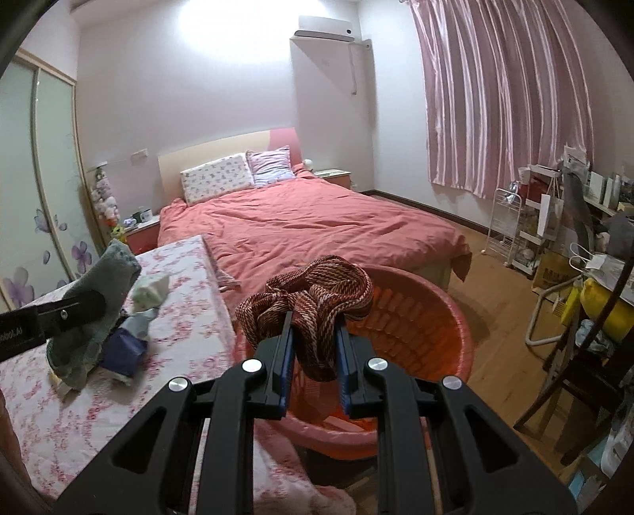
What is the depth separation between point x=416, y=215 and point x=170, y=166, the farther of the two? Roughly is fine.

Estimated 71 centimetres.

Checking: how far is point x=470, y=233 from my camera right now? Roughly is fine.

Depth: 195 centimetres.

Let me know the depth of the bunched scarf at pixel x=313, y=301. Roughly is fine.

11 centimetres from the camera.

